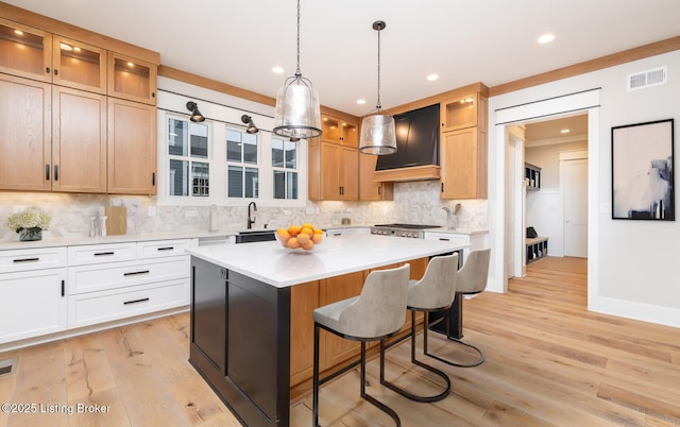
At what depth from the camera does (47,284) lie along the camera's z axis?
8.59ft

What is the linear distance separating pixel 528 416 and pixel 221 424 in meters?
1.74

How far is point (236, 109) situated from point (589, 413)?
473cm

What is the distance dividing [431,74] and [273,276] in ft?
12.0

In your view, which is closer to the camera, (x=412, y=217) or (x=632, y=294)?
(x=632, y=294)

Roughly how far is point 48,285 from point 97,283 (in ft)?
1.09

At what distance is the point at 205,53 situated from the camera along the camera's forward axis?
346 cm

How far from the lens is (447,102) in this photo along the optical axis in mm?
4613

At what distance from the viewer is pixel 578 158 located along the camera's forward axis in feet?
23.4

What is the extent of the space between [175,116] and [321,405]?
3.69 metres

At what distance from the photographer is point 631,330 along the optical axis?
9.93ft

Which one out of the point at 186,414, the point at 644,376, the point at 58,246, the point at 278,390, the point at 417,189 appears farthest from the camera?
the point at 417,189

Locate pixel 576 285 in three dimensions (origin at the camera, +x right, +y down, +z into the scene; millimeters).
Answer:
(3638, 1104, 4766)

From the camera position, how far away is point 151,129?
3.46 m

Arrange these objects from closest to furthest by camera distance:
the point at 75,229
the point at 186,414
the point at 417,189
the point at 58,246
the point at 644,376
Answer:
the point at 186,414 < the point at 644,376 < the point at 58,246 < the point at 75,229 < the point at 417,189

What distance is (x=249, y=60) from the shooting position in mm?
3604

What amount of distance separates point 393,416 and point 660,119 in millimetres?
3990

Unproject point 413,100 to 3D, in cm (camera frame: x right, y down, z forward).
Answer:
(119, -183, 501)

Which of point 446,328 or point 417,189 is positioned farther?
point 417,189

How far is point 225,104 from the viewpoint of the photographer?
4.31 metres

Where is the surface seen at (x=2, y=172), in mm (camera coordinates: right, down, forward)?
(-2902, -352, 2664)

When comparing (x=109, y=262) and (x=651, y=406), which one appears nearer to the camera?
(x=651, y=406)

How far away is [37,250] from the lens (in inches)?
102
